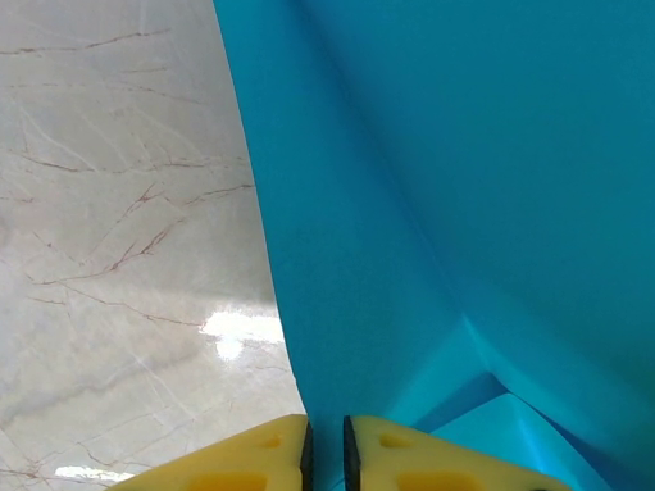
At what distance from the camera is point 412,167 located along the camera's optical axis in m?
0.106

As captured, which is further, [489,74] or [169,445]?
[169,445]

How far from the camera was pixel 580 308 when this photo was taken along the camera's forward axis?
4.36 inches

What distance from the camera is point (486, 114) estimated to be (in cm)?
9.9

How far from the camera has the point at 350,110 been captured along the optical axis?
10.3cm

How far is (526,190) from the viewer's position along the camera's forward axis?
10.4cm

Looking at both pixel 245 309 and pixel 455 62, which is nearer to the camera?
pixel 455 62

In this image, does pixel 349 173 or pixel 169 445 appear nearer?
pixel 349 173

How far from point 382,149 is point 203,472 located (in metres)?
0.069

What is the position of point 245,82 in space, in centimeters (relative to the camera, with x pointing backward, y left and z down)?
(-9.9, 1.6, -3.2)

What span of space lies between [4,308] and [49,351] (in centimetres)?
1.5

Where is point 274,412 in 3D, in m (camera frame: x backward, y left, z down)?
(-0.128, 0.013, 0.043)

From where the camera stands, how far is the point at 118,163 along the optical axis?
4.19 inches

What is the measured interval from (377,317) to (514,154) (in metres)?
0.045

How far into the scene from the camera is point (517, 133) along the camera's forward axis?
10.0 centimetres

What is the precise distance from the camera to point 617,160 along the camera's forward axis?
100 millimetres

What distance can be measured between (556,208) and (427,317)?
0.036 metres

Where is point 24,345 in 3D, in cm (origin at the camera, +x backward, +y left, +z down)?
(-12.3, 7.5, 2.5)

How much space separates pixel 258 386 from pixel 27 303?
59 mm

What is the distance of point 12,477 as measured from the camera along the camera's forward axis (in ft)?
0.453

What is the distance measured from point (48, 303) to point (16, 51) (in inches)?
2.20
